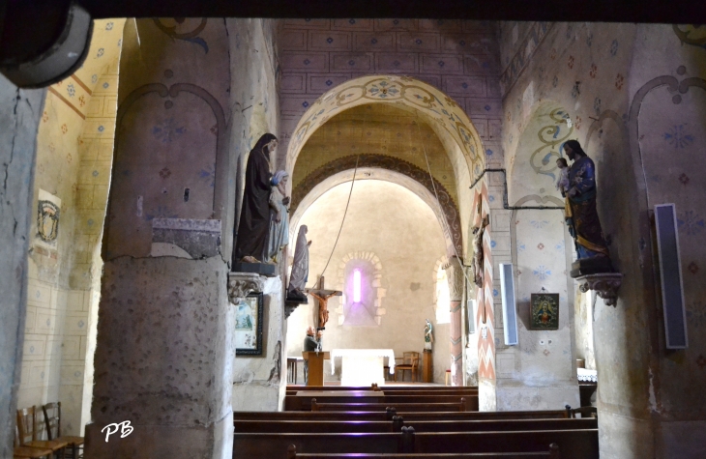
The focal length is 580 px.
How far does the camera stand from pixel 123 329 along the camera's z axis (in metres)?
4.71

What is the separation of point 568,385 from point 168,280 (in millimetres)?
6311

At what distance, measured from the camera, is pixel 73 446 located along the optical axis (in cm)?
726

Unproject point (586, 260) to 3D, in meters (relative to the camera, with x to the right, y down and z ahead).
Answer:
(2.23, 0.29, 5.49)

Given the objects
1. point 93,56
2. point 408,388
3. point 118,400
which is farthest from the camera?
point 408,388

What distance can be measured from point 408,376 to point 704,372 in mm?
13197

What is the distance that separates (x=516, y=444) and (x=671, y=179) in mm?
2815

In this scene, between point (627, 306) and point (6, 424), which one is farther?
point (627, 306)

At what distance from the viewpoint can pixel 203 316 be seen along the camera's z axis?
15.7 ft

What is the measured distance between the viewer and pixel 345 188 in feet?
56.7

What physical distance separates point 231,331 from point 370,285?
1373cm

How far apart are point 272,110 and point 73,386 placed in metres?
4.74

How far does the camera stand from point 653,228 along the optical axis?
5.11 m

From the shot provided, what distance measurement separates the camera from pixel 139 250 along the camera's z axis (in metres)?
4.82

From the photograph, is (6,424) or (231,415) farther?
(231,415)

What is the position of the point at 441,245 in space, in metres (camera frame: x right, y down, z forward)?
(2.78, 0.52, 18.09)

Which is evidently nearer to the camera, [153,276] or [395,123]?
[153,276]

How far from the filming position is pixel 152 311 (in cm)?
475

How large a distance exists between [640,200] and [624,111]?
879 millimetres

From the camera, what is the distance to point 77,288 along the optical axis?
26.7ft

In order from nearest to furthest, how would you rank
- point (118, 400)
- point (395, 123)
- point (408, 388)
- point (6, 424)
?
point (6, 424), point (118, 400), point (408, 388), point (395, 123)

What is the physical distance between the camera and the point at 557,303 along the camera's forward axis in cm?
862

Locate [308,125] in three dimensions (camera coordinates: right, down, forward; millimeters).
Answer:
(-747, -1774, 9781)
